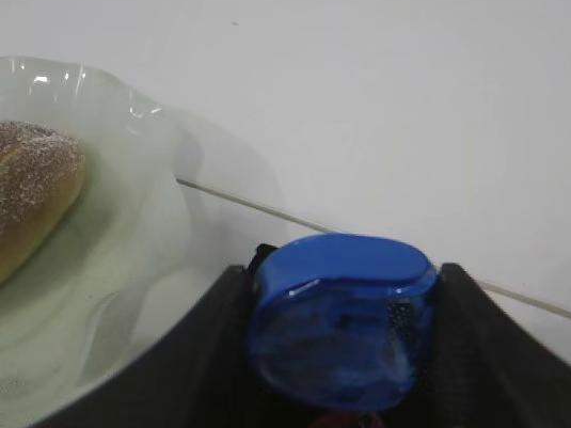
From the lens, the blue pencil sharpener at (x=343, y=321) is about 10.7cm away.
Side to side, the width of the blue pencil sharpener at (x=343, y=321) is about 3.7cm.
